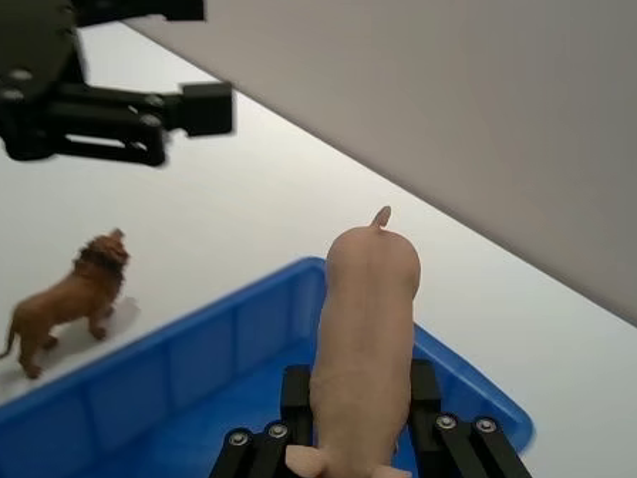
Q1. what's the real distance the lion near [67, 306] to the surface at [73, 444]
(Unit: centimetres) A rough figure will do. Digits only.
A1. 10

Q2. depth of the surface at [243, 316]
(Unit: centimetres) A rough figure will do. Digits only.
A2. 35

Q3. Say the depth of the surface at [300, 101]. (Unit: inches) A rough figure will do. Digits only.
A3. 27

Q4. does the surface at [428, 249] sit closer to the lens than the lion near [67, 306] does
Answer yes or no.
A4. no

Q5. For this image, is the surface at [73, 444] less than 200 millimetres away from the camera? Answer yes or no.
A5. no

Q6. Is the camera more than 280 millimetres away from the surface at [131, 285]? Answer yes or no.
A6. yes

